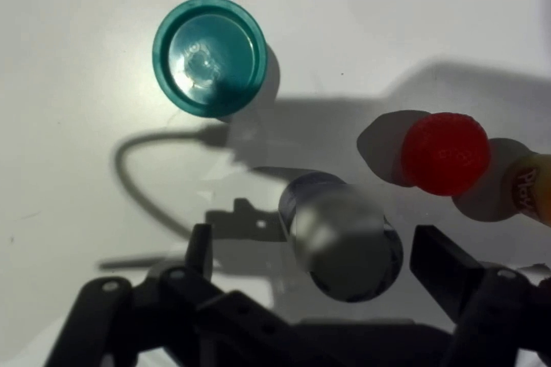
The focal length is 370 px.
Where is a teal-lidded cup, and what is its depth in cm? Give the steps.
Position in the image: (210, 57)
Endpoints: (152, 58), (267, 58)
Size in pixels = 267 - 152 = 115 px
Real size ≈ 5.0 cm
Distance from the camera = focal length × real size / size in pixels = 370 × 5.0 / 115 = 16.1 cm
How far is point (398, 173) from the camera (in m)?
0.231
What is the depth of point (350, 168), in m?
0.230
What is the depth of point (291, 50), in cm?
21.6
